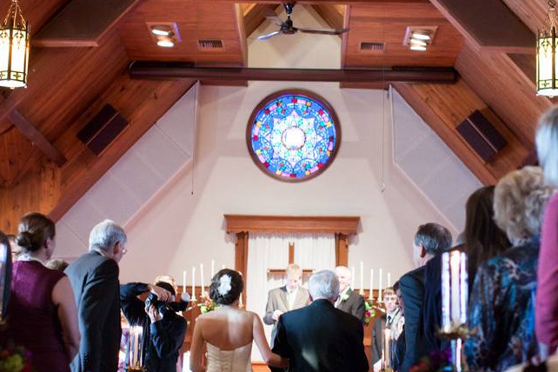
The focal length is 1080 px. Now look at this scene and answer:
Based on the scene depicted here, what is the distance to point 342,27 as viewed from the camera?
583 inches

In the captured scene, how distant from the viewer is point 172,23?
41.8 feet

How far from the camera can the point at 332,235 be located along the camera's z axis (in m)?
15.2

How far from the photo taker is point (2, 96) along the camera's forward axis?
11153 mm

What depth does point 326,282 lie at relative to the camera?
6582mm

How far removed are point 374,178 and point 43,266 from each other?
11.1 meters

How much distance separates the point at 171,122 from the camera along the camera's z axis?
50.1 ft

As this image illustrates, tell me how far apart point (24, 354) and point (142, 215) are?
11930mm

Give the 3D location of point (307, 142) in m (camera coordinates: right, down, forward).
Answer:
(0.41, -0.62, 15.68)

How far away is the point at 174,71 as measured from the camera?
1439 cm

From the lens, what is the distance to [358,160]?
15493 millimetres

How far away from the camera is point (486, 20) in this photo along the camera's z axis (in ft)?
34.8

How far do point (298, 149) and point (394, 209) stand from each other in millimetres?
1643

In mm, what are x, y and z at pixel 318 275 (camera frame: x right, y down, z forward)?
(241, 542, 6561)

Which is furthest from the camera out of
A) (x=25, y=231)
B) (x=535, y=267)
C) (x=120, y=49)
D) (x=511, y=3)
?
(x=120, y=49)

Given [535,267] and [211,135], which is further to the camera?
[211,135]

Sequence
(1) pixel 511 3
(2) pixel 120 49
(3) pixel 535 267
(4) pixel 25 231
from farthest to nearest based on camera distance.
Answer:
(2) pixel 120 49 > (1) pixel 511 3 > (4) pixel 25 231 > (3) pixel 535 267

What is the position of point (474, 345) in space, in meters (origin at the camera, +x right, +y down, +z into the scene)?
(0.62, 0.50, 3.39)

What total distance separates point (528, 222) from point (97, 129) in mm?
11240

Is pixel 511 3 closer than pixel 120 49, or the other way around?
pixel 511 3

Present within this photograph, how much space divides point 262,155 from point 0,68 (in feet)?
23.4

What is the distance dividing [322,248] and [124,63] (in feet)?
12.3

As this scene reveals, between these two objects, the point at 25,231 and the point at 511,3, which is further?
the point at 511,3
